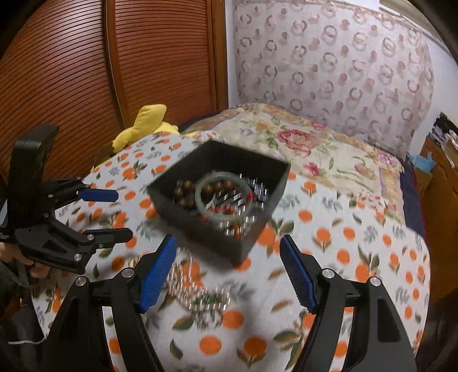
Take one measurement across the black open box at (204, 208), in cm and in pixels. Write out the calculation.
Physical span ≈ 15.0 cm
Edge pixels: (183, 244), (242, 147)
Apparent span = √((242 - 183)² + (244 - 147)²) = 114 px
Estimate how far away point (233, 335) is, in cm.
12.6
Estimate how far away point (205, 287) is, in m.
0.163
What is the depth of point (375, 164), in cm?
78.5
